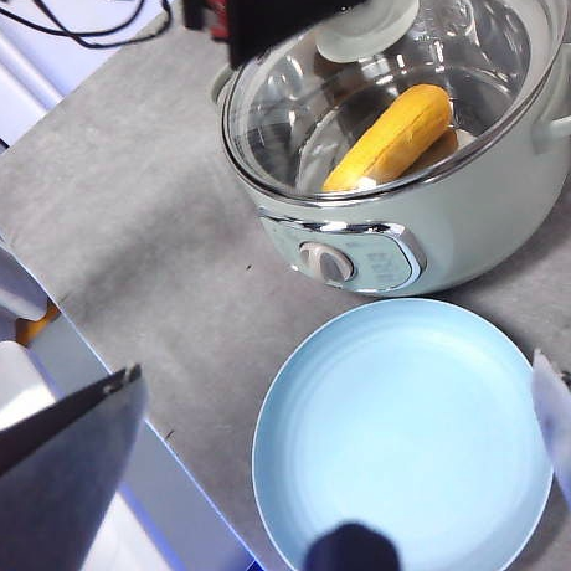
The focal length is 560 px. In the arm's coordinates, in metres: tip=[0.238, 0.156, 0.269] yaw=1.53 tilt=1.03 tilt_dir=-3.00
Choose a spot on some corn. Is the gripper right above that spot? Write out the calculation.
Corn: pixel (389, 139)
Going straight down, the gripper lands at: (464, 561)
Gap right in the picture ~ -0.013 m
Gap up in the picture ~ 0.272 m
Picture right, in the arm's axes = (cos(yaw), sin(yaw)) = (cos(1.53), sin(1.53)) = (0.041, 0.999)
Picture up, in the arm's axes = (-sin(yaw), cos(yaw)) = (-0.999, 0.041)
Move = gap right * picture right + gap up * picture up = -0.013 * (0.041, 0.999) + 0.272 * (-0.999, 0.041) = (-0.272, -0.002) m
New position = tip + move = (0.238, 0.156) + (-0.272, -0.002) = (-0.034, 0.154) m
Distance to move = sqrt((-0.272)**2 + (-0.002)**2) = 0.272 m
Lined up (within 0.02 m)? 0.272 >= 0.02, so no
